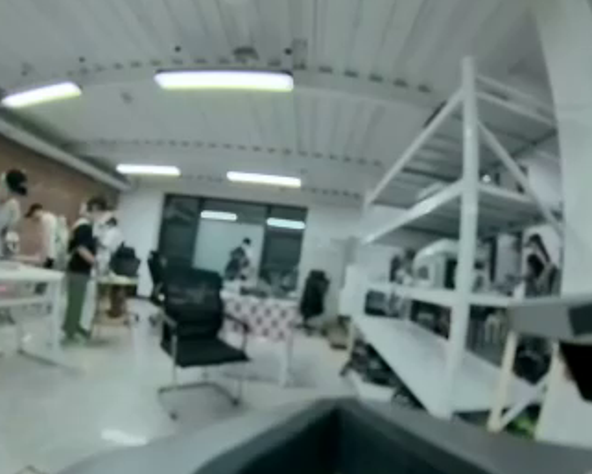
Compare the depth of the spot at pixel (128, 124) and the spot at pixel (443, 122); which is closer to the camera? Reply in plain English.
Should be the spot at pixel (443, 122).
How far does the camera sit from the spot at pixel (192, 52) (feet)? A rough figure will do. Reply in plain English.
Close to 7 ft.
I need to know if the spot at pixel (327, 296) is closer than 8 ft to the camera.
no
